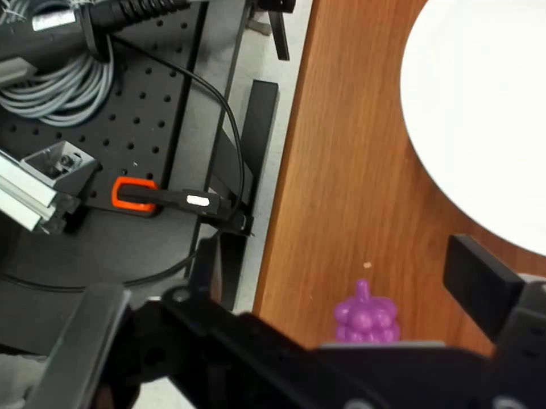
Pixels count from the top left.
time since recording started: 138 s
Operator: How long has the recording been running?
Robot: The recording has been running for 138 seconds.
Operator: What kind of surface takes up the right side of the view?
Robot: A brown wood-look tabletop
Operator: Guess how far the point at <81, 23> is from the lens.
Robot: about 35.0 centimeters
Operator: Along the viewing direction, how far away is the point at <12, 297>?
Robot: about 39.0 centimeters
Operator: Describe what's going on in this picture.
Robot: A black gripper reaches in from the bottom of the view, with a purple object shaped like a bunch of grapes between its fingers. A round white plate is partly visible at the top right, over a brown wood-look surface. On the left there is dark metal equipment with holes, coiled grey cable, black cables and an orange part.
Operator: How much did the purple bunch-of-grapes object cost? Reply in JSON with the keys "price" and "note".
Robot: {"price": null, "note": "The price can't be told from the photo."}
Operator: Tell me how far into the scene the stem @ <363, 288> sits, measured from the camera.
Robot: about 28.4 centimeters
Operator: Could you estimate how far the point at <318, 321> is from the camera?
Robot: about 31.1 centimeters
